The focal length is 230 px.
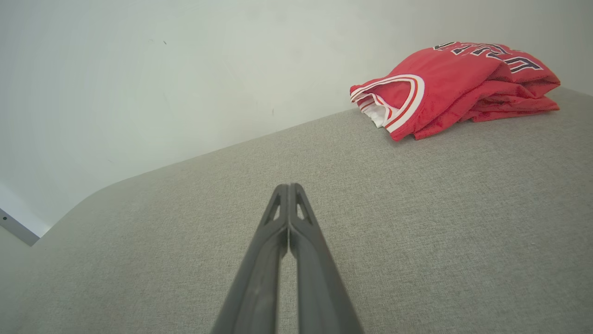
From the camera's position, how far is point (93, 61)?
1.879 ft

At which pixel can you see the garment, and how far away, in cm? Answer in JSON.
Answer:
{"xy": [453, 88], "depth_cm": 26.4}

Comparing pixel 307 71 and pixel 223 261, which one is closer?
pixel 223 261

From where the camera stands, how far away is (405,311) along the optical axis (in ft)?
0.511

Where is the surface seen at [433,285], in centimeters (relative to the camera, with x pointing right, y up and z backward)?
(9.9, -7.3, -16.2)

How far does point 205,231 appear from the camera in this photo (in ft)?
0.906

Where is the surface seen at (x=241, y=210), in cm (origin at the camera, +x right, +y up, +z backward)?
(-6.9, -3.3, -28.4)

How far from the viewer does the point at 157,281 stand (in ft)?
0.796

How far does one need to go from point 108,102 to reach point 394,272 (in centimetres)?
82.6

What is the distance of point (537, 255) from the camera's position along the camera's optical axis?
0.154 meters

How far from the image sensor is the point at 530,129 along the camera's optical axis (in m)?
0.246

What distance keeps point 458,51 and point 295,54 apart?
36.1 cm

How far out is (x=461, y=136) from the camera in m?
0.269

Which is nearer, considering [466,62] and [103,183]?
[466,62]

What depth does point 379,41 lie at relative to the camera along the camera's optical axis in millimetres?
523

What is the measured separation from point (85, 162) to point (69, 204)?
10.83 inches

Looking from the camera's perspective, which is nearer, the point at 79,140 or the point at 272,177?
the point at 272,177

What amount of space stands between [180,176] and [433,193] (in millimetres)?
414
